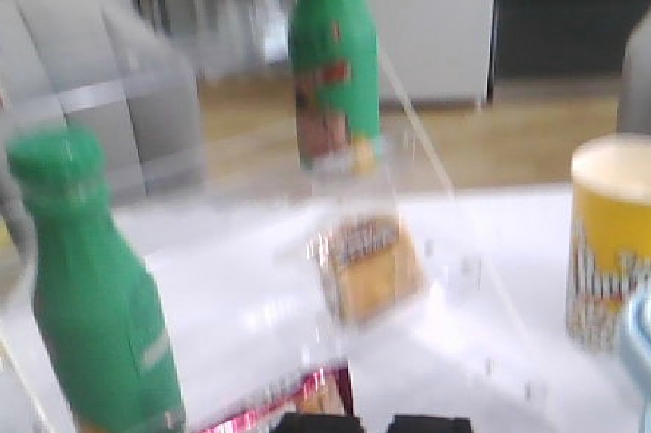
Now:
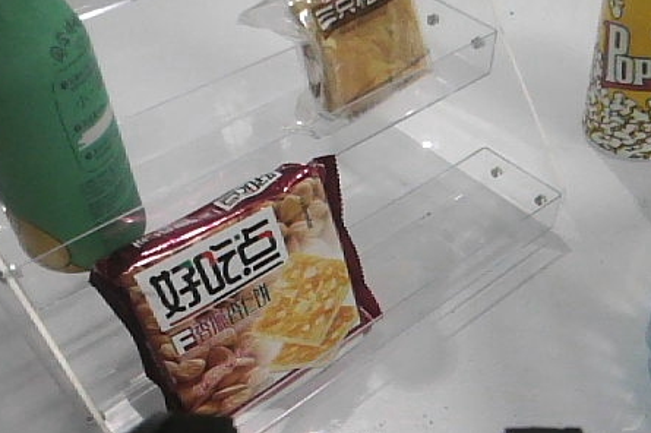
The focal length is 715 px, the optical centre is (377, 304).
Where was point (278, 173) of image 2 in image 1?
[298, 375]
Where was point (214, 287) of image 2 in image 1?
out of view
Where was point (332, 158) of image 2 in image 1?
[345, 367]
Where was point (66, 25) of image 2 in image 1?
[143, 281]
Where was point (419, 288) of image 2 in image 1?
out of view
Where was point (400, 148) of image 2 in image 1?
[404, 349]
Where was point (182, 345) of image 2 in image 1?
out of view
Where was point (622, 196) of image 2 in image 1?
[603, 388]
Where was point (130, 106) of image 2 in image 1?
[170, 314]
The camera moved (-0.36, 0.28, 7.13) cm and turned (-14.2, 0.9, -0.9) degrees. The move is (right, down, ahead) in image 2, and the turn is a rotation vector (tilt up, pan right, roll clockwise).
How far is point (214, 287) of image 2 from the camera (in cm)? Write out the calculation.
In image 1: out of view, so can't triangulate
Depth ≈ 36.8 cm
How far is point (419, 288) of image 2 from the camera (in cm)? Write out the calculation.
In image 1: out of view, so can't triangulate
Depth ≈ 50.1 cm
